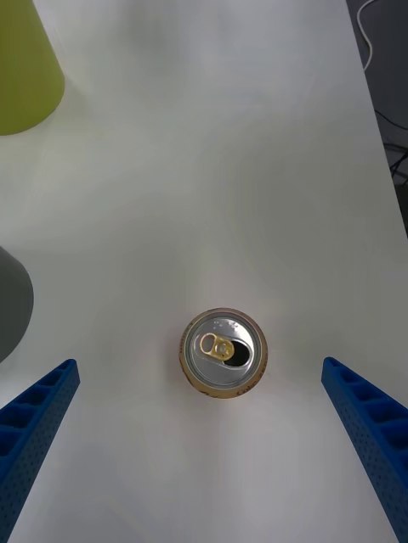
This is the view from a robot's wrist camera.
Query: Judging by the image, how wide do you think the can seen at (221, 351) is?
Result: Close to 6.2 cm.
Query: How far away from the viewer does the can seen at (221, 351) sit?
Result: Estimated at 23.4 cm.
